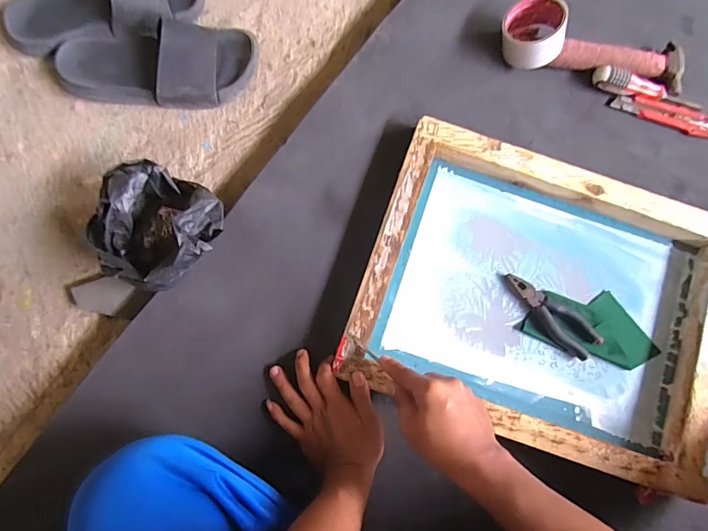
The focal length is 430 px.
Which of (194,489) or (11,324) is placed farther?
(11,324)

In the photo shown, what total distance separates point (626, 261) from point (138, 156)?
709mm

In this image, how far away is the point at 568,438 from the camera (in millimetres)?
504

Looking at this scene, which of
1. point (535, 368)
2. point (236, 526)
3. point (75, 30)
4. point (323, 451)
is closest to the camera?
point (236, 526)

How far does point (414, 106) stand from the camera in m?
0.64

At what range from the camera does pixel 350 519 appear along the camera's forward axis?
40.0 cm

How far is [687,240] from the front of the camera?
0.59m

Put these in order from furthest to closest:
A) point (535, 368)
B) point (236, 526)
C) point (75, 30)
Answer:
point (75, 30), point (535, 368), point (236, 526)

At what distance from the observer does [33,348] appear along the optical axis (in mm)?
565

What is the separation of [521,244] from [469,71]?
0.869 ft

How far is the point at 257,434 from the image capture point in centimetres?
52.8

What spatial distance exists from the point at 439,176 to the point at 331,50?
263 millimetres

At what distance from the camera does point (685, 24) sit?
66.6 centimetres

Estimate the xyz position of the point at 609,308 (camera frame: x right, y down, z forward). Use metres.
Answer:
(0.350, 0.062, 0.582)

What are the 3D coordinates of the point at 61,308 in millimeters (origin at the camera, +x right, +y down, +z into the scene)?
(-402, 61, 580)

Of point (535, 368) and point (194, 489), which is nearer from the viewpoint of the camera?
point (194, 489)

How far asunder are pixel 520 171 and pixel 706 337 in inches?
12.42

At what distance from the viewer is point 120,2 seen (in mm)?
621

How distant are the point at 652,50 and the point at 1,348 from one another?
998 millimetres

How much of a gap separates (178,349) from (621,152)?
0.67 meters

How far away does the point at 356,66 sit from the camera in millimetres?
644

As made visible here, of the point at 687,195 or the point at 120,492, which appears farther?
the point at 687,195

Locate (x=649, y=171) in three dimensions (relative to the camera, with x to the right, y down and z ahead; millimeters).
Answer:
(424, -131, 628)
